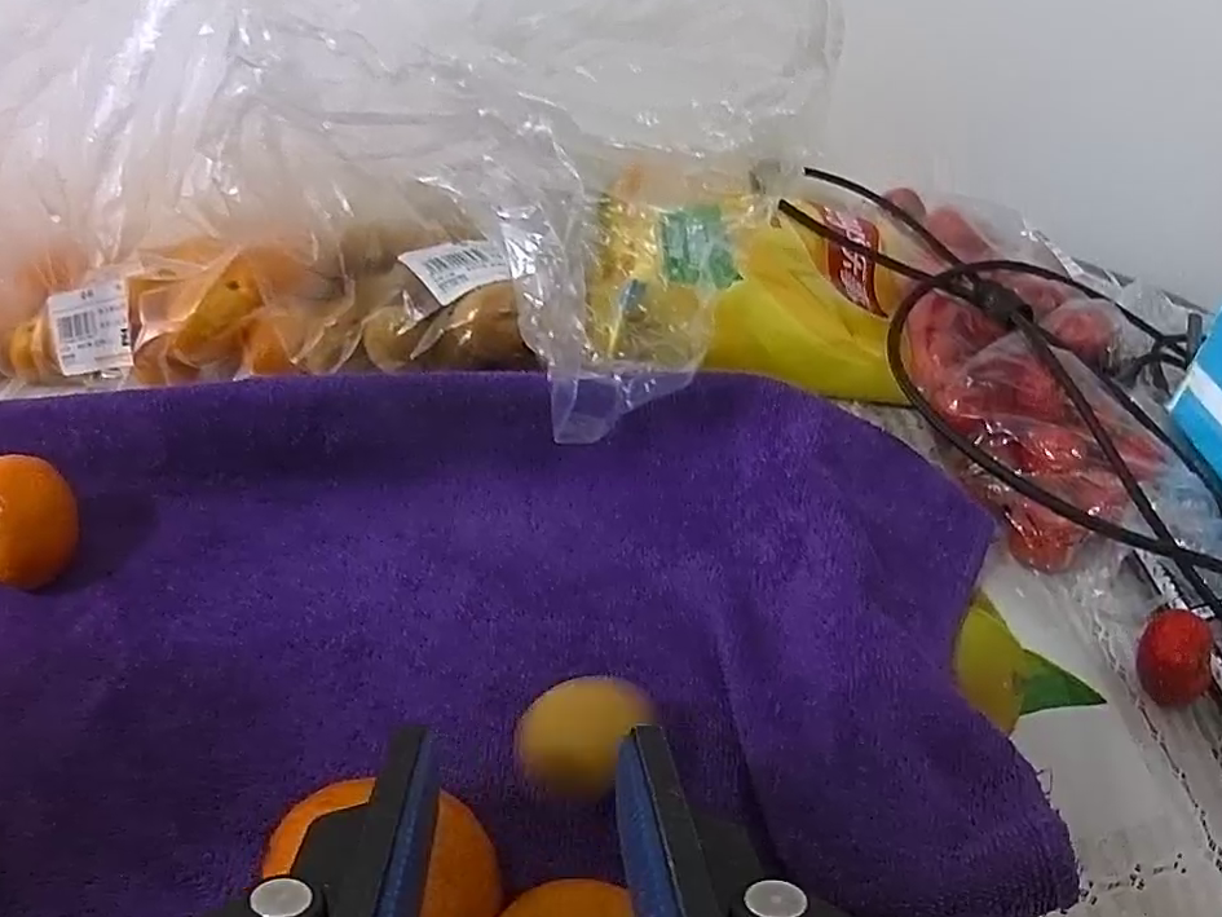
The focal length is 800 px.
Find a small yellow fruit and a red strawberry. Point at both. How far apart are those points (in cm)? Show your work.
Small yellow fruit: pixel (578, 732), depth ~ 15.6 cm
Red strawberry: pixel (1173, 656), depth ~ 16.1 cm
Gap in the image plane ~ 16.4 cm
Depth gap = 16.1 - 15.6 = 0.5 cm
Total distance = sqrt(gap in the image plane**2 + depth gap**2) = sqrt(16.4**2 + 0.5**2) = 16.4 cm
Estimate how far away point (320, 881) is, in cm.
8.0
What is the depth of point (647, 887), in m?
0.084
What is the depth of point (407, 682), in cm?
18.6
